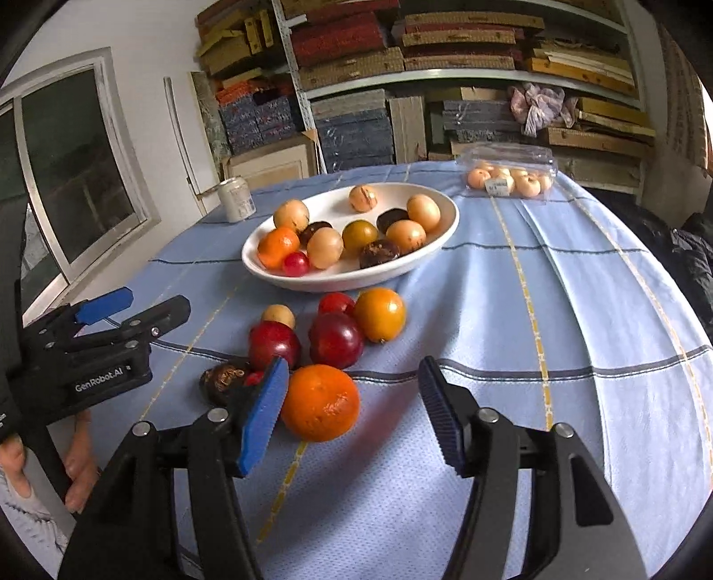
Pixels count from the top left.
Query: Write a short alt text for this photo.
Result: Robot grippers and fruit on a blue-covered table
Query: Compare the depth of the white bowl located at x=352, y=279 and the spot at pixel x=230, y=131. Which is farther?
Result: the spot at pixel x=230, y=131
Query: is the tabletop located at x=579, y=312 behind the drink can located at x=236, y=199 depth-wise
Result: no
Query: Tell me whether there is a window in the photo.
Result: Yes, on the left.
Query: Distance of the small red tomato located at x=335, y=304 from the lens?
Result: 8.2 inches
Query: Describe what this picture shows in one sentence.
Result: Black gripper jaws reach over a table with a blue cloth, where round fruits and other round items lie loose and in a white dish, with shelves of stacked boxes behind.
